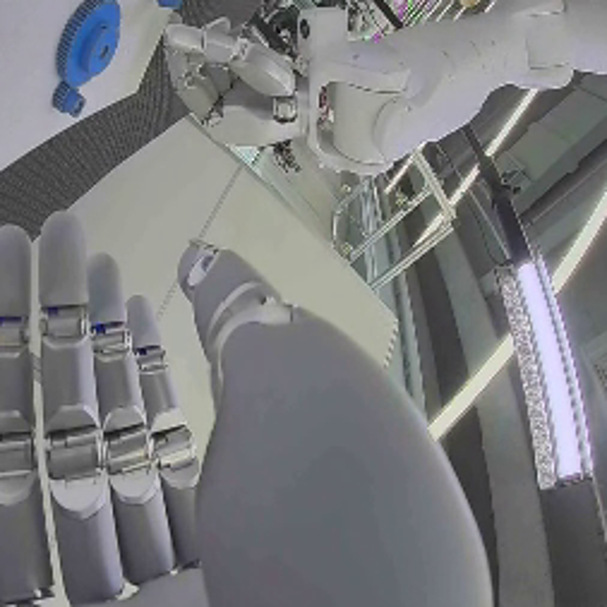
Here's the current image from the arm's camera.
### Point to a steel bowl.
no steel bowl visible

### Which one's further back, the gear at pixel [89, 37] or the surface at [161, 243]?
surface at [161, 243]

